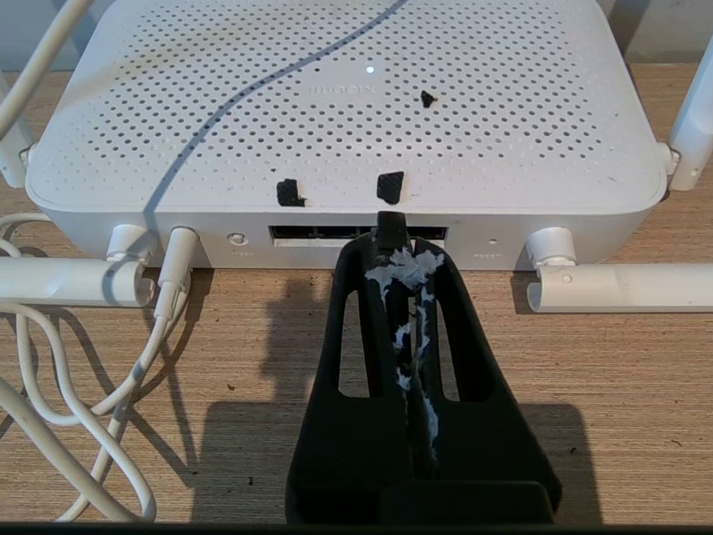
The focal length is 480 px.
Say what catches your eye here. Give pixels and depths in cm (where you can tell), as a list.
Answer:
- ethernet cable (391, 229)
- router (351, 134): 15.0 cm

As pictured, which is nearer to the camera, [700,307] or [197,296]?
[700,307]

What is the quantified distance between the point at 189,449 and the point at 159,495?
0.01m

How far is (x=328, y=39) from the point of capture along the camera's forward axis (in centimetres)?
17.1

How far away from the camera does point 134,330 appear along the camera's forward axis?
160 millimetres

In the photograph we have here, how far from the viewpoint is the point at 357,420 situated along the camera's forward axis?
0.08 meters

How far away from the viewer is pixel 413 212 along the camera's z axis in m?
0.14

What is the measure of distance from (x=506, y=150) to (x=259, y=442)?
11.4 cm

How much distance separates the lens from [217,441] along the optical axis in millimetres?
140

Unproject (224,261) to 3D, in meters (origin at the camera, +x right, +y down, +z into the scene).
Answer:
(-0.045, -0.002, 0.164)

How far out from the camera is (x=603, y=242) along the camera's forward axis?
0.490ft

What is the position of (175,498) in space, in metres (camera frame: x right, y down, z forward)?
(-0.051, 0.064, 0.133)

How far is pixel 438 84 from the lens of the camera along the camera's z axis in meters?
0.16

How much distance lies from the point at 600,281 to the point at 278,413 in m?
0.10

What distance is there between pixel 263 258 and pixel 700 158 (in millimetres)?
148

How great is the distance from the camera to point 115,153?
0.15 meters
